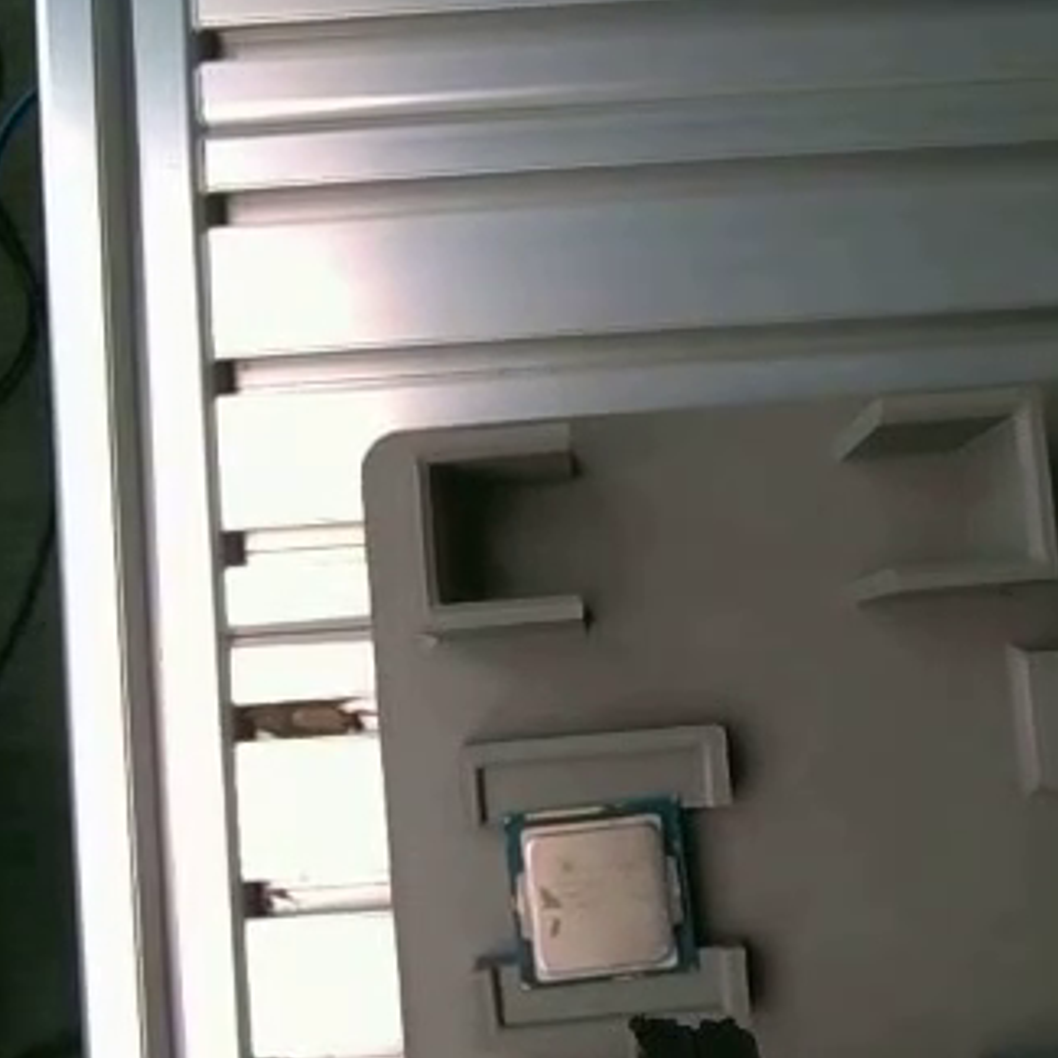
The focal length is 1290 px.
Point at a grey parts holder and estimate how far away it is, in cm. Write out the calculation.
Location: (968, 454)
Edges: (934, 394), (957, 591)
Size in the image = sqrt((957 - 934)**2 + (591 - 394)**2) = 198 px
Physical size ~ 4.0 cm
Distance = focal length * physical size / size in the image = 1290 * 4.0 / 198 = 26.1 cm
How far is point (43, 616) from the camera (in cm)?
113.3
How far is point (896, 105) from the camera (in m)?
0.30
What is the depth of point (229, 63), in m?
0.30
